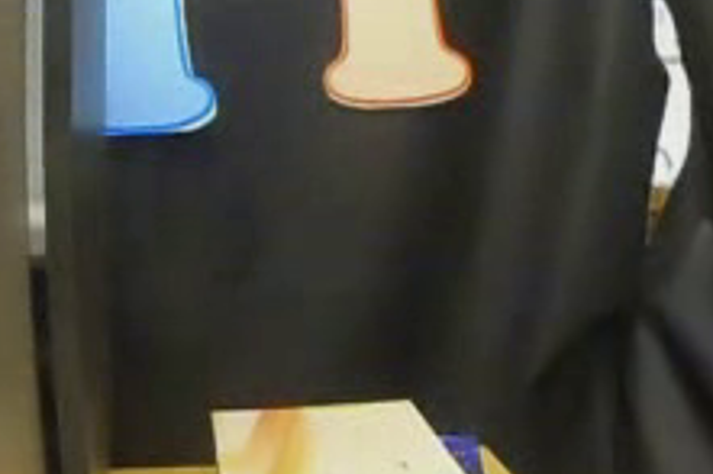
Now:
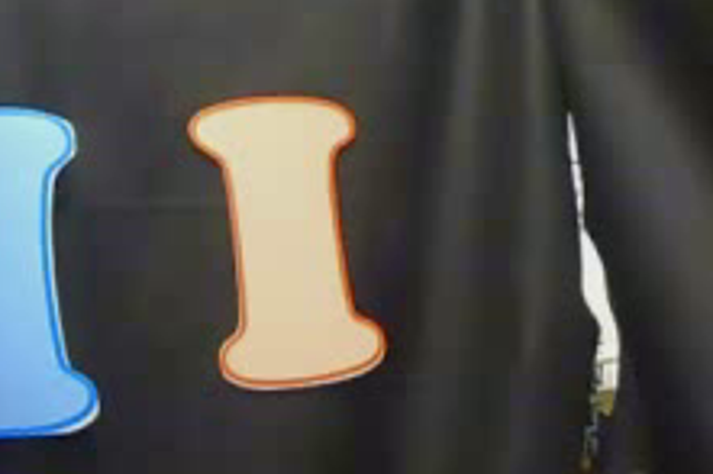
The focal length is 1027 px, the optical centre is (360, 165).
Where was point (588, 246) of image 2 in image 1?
[659, 3]
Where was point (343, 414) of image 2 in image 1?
[435, 129]
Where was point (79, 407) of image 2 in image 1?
[199, 109]
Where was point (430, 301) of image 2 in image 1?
[516, 38]
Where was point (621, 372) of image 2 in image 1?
[688, 127]
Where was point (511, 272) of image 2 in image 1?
[588, 20]
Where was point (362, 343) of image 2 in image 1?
[453, 72]
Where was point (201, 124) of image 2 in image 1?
out of view
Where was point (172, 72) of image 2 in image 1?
out of view
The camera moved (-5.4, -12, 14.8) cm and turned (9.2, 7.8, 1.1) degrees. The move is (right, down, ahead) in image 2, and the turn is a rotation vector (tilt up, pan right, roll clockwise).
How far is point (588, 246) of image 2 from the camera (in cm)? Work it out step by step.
Match in image 1: (659, 3)
Lens distortion: too large to triangulate
Depth ≈ 107.0 cm
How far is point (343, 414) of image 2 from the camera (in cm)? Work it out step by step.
Match in image 1: (435, 129)
Lens distortion: too large to triangulate
Depth ≈ 93.5 cm
